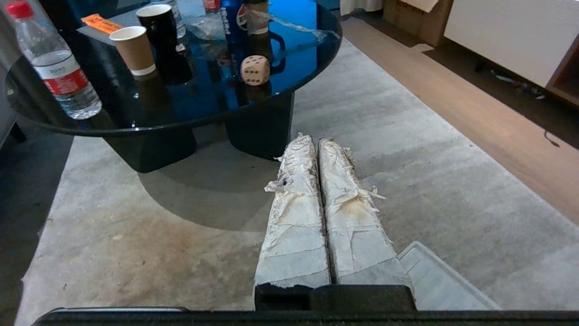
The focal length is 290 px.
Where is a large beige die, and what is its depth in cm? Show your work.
Pixel: (256, 62)
Opposite edges: (255, 55), (255, 85)
Apparent span = 85 - 55 = 30 px
Actual span ~ 6.5 cm
Depth = focal length * actual span / apparent span = 290 * 6.5 / 30 = 62.8 cm
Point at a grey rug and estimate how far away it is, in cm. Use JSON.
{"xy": [151, 239], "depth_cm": 87.5}
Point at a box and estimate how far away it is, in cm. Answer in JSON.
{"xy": [419, 16], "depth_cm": 172.2}
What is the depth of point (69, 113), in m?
0.589
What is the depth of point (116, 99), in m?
0.650
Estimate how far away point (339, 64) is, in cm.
158.0
